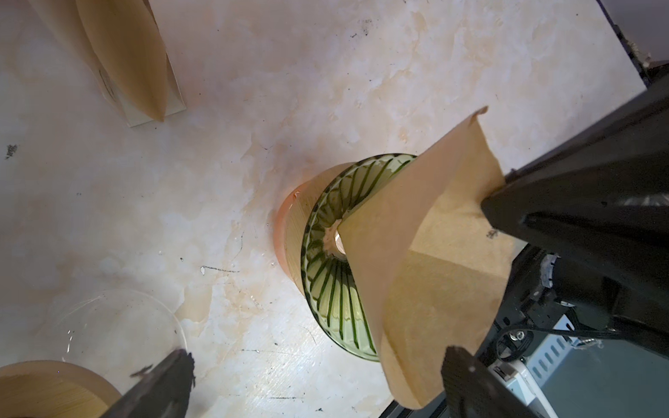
What's the range from the camera to the point at (186, 262)?
Options: 6.0 in | 10.1 in
10.1 in
I'm wondering how far the point at (191, 205) is from the point at (36, 218).
Options: 2.2 in | 4.9 in | 10.7 in
4.9 in
Is the point at (324, 316) more than 4.2 in from where the picture was taken?
Options: No | Yes
Yes
Would you say the point at (36, 218) is behind the point at (333, 2), depth-wise, from the camera's view?
Options: No | Yes
No
Camera-to-point at (76, 258) range?
Options: 16.3 in | 9.2 in | 29.0 in | 5.1 in
9.2 in
